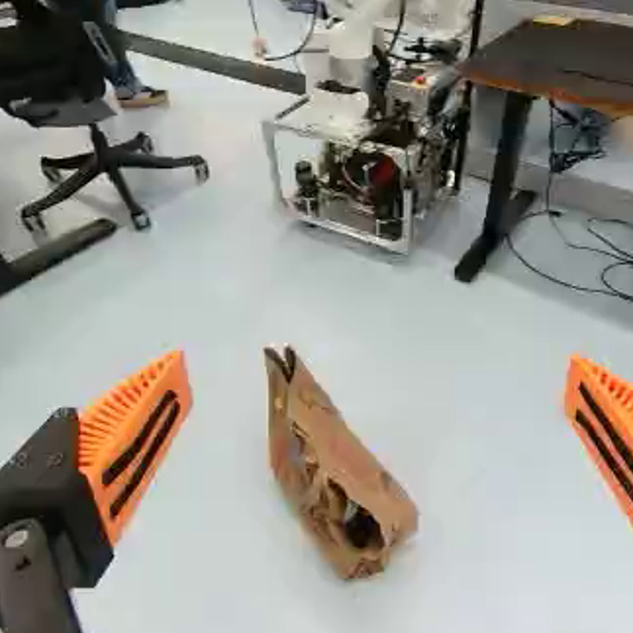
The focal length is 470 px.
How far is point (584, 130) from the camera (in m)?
1.445
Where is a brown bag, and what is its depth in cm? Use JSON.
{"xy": [338, 473], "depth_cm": 71.6}
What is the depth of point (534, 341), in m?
1.288
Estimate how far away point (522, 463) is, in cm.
103.0
